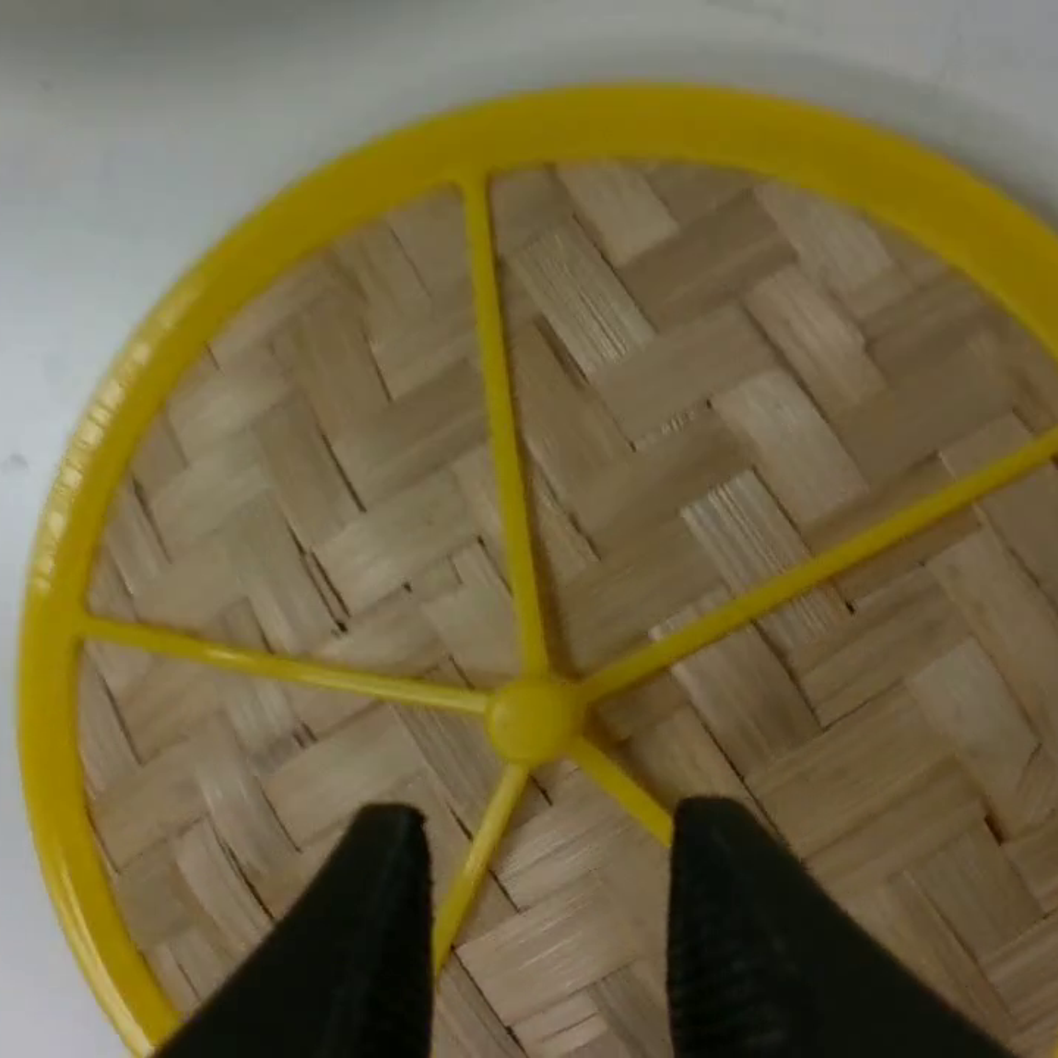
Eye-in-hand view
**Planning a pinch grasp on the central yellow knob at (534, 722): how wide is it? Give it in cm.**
1.5 cm wide.

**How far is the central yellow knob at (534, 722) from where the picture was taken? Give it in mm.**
It's about 212 mm away.

